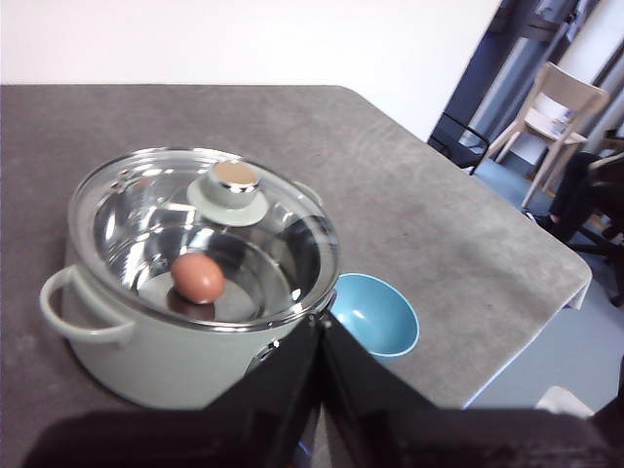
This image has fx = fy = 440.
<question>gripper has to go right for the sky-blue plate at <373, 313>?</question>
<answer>Yep.</answer>
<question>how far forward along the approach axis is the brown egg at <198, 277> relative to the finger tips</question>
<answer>Approximately 26.2 centimetres.</answer>
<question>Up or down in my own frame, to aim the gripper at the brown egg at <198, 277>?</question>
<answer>Down.</answer>
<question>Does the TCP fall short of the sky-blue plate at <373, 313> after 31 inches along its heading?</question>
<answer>Nope.</answer>
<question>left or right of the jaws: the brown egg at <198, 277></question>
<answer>Left.</answer>
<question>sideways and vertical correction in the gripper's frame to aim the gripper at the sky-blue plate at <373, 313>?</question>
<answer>Right 6.8 centimetres / down 21.2 centimetres.</answer>
